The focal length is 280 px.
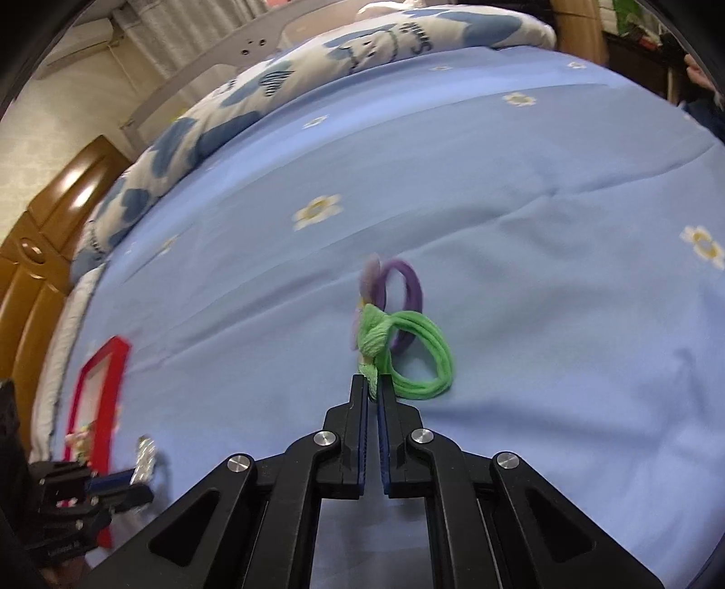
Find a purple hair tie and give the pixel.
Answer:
[403,295]

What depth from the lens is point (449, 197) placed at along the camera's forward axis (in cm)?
19.9

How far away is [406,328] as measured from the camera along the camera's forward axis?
0.433 feet

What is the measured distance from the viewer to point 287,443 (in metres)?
0.141

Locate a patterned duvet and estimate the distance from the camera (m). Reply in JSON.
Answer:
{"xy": [253, 104], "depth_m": 0.551}

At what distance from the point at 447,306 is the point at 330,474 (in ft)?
0.362

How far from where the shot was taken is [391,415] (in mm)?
93

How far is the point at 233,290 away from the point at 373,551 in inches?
9.14

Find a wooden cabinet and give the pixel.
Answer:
(41, 236)

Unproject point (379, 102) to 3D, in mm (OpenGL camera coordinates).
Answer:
(19, 367, -387)

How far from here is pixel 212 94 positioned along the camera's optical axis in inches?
24.86

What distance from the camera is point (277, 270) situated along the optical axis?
226 millimetres

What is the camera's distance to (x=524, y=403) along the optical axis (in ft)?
0.353

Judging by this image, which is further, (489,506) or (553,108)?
(553,108)

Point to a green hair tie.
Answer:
(417, 358)

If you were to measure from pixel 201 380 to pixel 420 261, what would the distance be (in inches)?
7.56

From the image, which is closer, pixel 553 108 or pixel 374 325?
pixel 374 325

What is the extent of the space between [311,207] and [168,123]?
1675mm

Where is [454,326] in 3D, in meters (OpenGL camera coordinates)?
(0.046, -0.007, -0.143)

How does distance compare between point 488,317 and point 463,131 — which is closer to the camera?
point 488,317

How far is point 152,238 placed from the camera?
0.485 m
